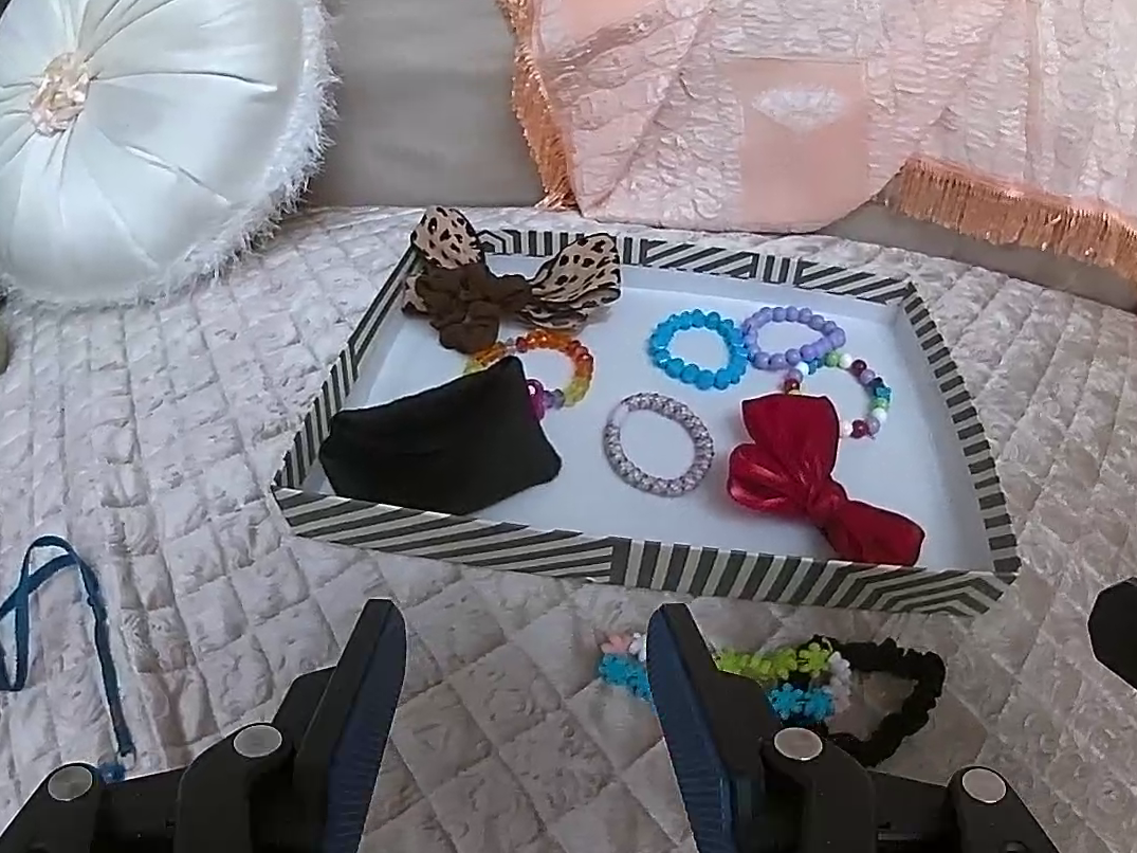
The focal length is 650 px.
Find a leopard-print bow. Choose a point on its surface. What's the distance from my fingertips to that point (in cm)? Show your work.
Where the fingertips would meet: pixel (521, 638), depth ≈ 13.1 cm
Leopard-print bow: pixel (457, 291), depth ≈ 35.5 cm
Forward = object depth − fingertip depth = 35.5 − 13.1 = 22.4 cm
Right of the fingertips ≈ -3.6 cm
Down from the fingertips ≈ -13.3 cm
Total distance = √(forward² + right² + down²) = √(22.4² + (-3.6)² + (-13.3)²) = 26.3 cm
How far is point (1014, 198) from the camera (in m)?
0.385
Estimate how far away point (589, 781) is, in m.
0.212
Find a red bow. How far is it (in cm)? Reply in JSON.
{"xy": [781, 473], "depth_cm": 27.4}
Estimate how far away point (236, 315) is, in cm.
42.2
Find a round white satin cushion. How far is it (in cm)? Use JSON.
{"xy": [151, 82], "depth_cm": 35.9}
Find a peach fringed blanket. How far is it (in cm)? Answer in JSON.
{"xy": [781, 0], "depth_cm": 36.6}
